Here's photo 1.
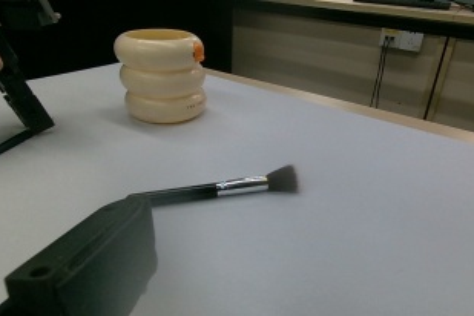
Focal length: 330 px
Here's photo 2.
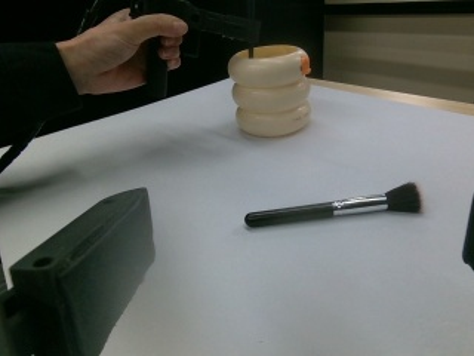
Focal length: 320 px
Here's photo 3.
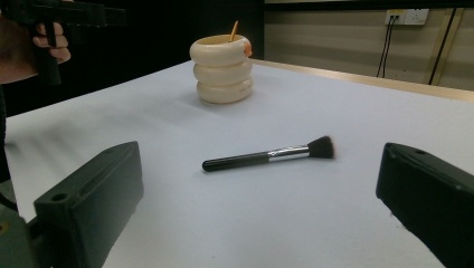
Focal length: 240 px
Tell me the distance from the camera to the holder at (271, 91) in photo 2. It's 38.2 cm away.
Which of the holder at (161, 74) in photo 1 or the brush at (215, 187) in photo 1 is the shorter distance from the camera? It looks like the brush is nearer.
